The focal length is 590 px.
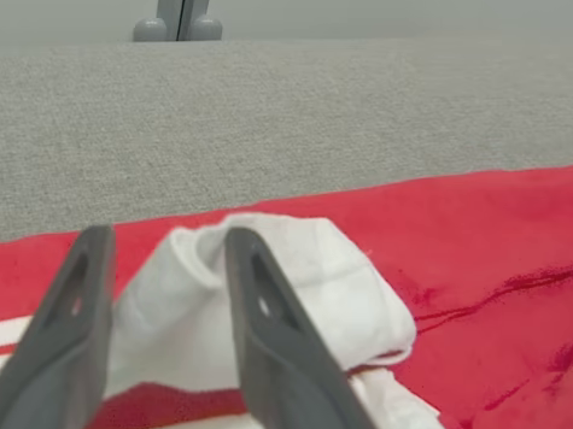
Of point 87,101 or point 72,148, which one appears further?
point 87,101

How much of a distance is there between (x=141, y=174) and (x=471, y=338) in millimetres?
154

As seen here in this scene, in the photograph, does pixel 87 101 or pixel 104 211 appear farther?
pixel 87 101

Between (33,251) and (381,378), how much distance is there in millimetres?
134

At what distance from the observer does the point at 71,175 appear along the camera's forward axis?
0.830 feet

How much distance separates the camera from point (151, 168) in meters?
0.269

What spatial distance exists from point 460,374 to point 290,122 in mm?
159

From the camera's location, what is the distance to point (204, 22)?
0.680m

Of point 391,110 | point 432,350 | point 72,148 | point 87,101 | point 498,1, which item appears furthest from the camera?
point 498,1

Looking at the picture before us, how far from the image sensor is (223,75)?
14.12 inches

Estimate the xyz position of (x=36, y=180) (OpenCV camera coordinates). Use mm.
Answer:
(-109, -15, 246)

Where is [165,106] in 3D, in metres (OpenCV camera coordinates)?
(-0.065, -0.059, 0.315)

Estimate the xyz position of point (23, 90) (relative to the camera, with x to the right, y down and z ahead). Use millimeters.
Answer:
(-141, -67, 300)

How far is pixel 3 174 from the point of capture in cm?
24.4

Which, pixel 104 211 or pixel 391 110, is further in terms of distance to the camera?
pixel 391 110

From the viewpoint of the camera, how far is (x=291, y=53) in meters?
0.406

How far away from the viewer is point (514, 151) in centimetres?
35.8

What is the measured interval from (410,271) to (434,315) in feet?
0.063

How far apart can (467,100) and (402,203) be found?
0.496ft

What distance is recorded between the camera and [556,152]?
371 millimetres

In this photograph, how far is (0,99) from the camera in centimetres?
28.9

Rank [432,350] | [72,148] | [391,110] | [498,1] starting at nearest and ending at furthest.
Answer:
[432,350], [72,148], [391,110], [498,1]

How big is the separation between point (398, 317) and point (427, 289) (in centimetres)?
4.1
